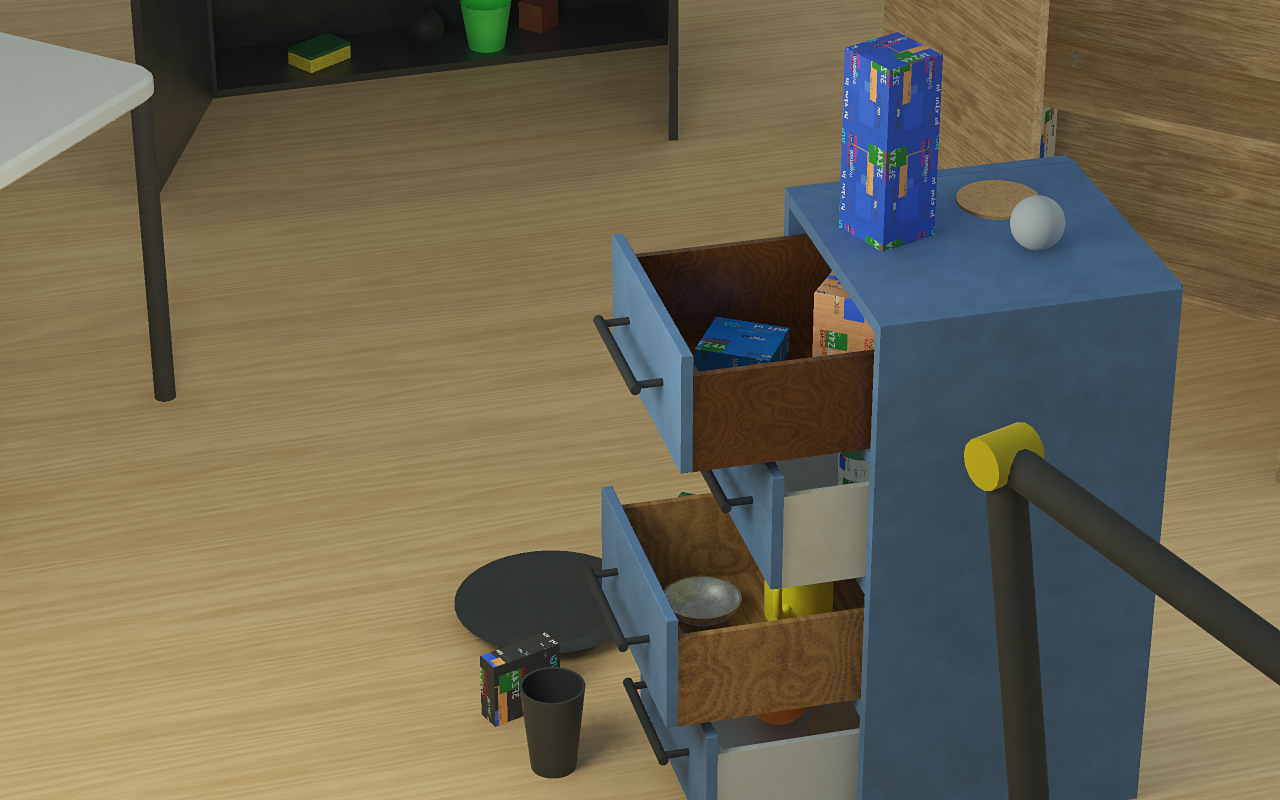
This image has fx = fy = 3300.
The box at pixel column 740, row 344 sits 11 ft from the camera.
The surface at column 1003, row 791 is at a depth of 11 ft.
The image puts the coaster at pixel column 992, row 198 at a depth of 11 ft.
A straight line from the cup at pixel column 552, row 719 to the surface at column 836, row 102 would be 6 ft long.
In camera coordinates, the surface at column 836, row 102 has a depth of 17 ft.
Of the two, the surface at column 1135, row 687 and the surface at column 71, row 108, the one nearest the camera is the surface at column 1135, row 687.
